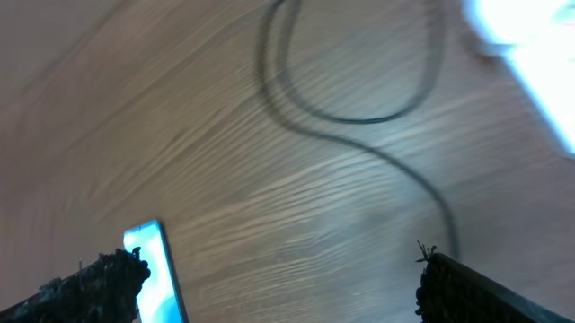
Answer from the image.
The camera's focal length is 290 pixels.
The range from the camera to pixel (203,75) is 399 millimeters.
Between pixel (317,22) and pixel (507,68), the one lying at greater depth is pixel (317,22).
Measured point to point, pixel (271,307) and pixel (315,79) are 269 millimeters apart.
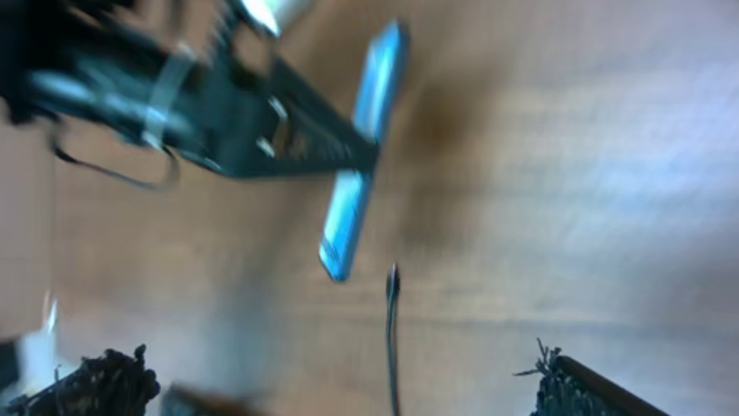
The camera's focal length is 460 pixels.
The range from the camera to pixel (284,165) is 246 millimeters.
Between pixel (348,382) and pixel (27,298), the one lying at greater depth is pixel (27,298).
Measured point to point, pixel (622,238) and pixel (27,298) are 1047 millimeters apart.
